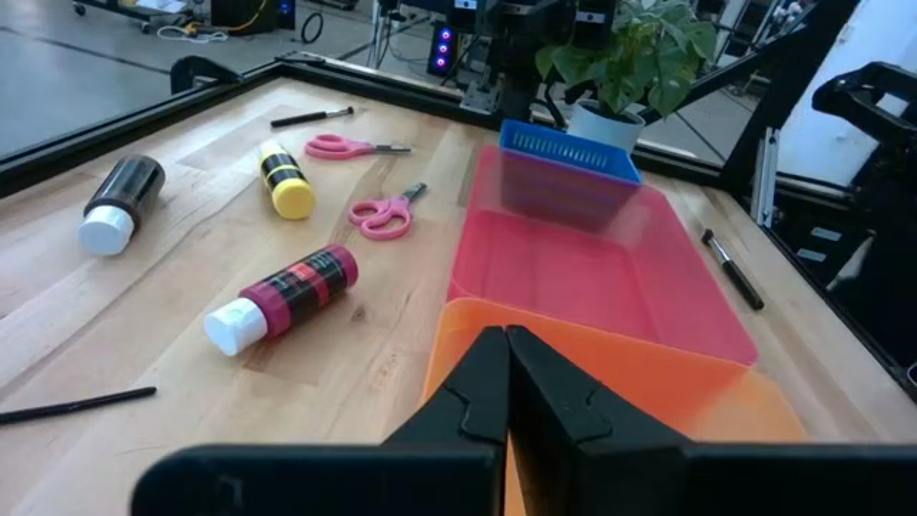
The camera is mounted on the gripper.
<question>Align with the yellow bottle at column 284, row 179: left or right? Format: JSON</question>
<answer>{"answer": "left"}</answer>
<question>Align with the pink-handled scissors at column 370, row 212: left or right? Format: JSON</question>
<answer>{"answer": "left"}</answer>
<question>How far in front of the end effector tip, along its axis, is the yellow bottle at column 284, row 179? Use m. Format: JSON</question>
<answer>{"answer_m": 0.287}</answer>
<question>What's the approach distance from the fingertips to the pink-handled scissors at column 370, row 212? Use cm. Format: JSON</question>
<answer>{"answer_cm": 32.7}</answer>
